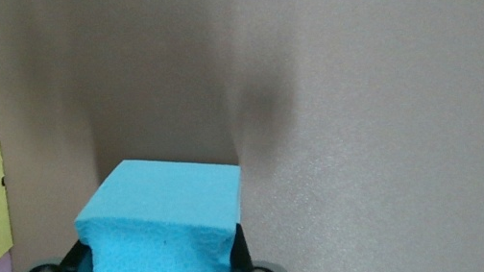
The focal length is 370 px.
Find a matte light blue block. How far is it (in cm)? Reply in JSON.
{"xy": [158, 224], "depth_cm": 12.2}
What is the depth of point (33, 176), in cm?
19.8
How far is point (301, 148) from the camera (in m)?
0.18
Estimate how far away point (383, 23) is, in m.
0.16
